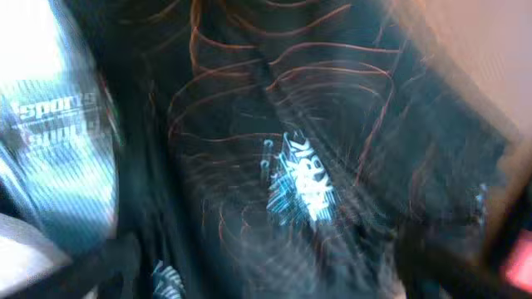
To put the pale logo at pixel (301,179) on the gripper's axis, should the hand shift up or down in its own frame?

down

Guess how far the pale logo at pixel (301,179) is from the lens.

22.2 cm

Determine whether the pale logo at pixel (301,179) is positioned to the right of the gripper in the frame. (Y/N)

Y

